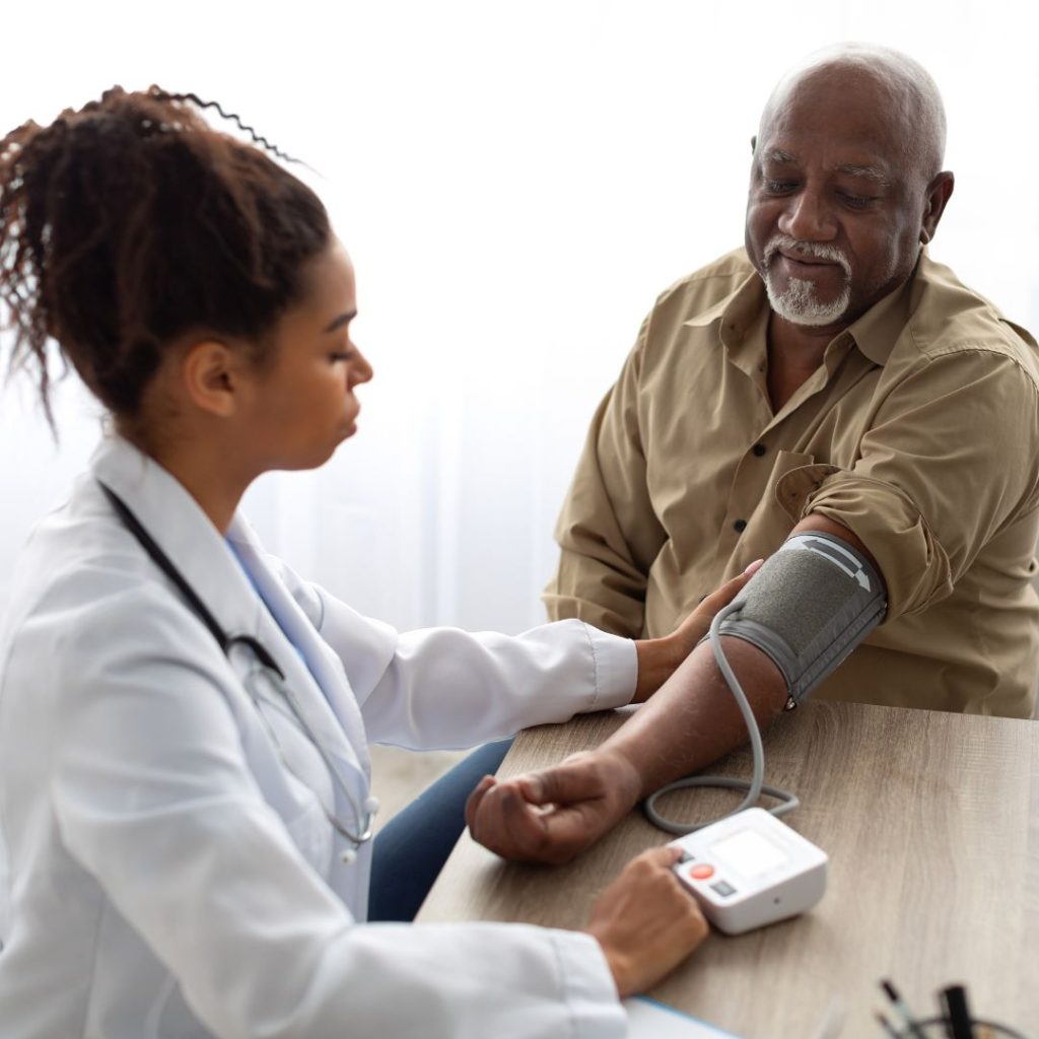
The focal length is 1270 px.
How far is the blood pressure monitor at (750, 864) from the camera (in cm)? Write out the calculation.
Edge pixels: (699, 904), (823, 851)
Physical size ≈ 10.1 cm
Size in pixels = √((823 - 699)² + (904 - 851)²) = 135 px
Distance from the camera = focal length × physical size / size in pixels = 1270 × 10.1 / 135 = 95.0 cm
